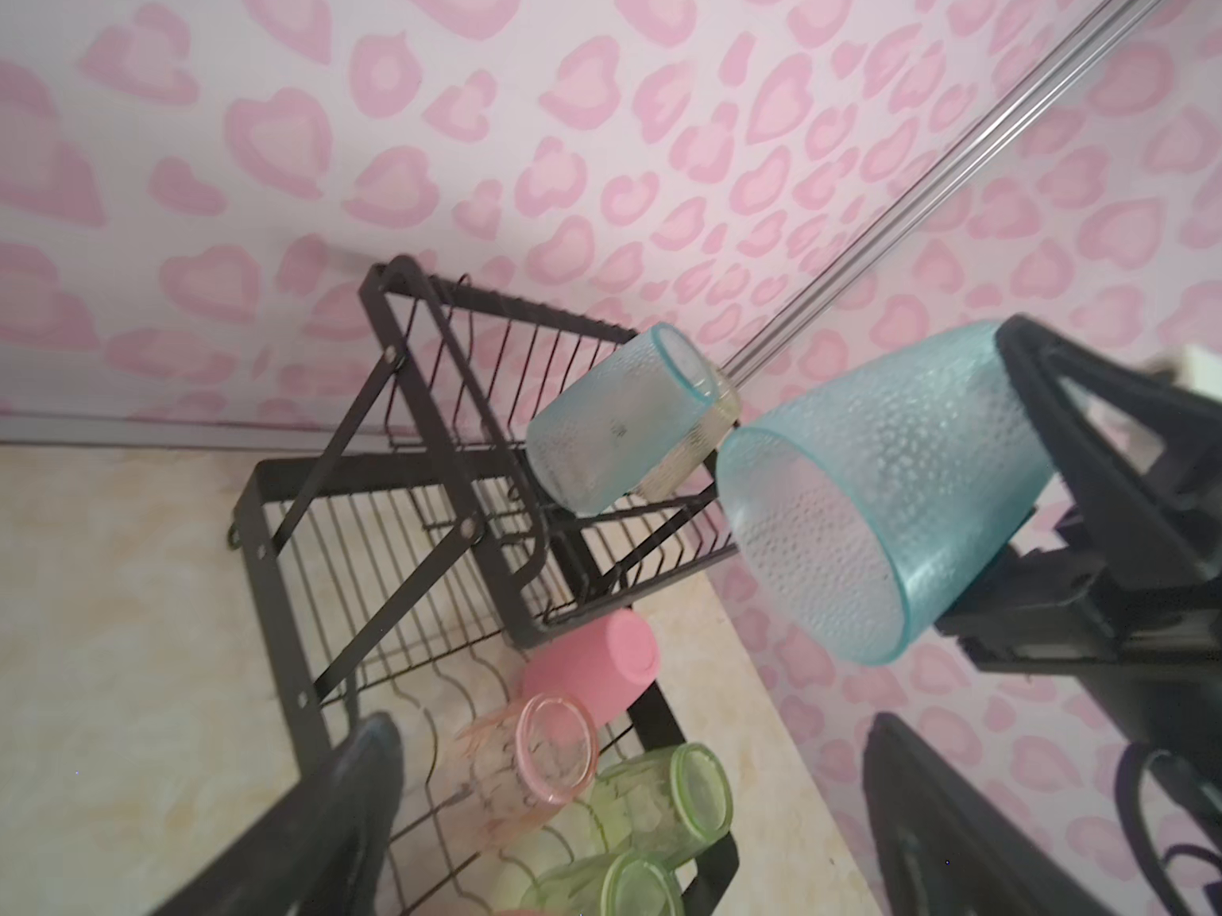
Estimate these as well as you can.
Next: overall length of the green cup @ (660, 801).
[a] 20.4 centimeters [b] 10.9 centimeters
Answer: [b] 10.9 centimeters
distance from camera to the pink cup @ (597, 666)?
[a] 41.3 centimeters [b] 81.1 centimeters
Answer: [a] 41.3 centimeters
how far away is the dish rack @ (390, 560) from the camera in this shot
[a] 46.2 centimeters [b] 10.5 centimeters [c] 22.0 centimeters
Answer: [a] 46.2 centimeters
The green cup @ (660, 801) — depth?
[a] 4.4 centimeters [b] 40.0 centimeters [c] 9.2 centimeters [d] 19.2 centimeters
Answer: [b] 40.0 centimeters
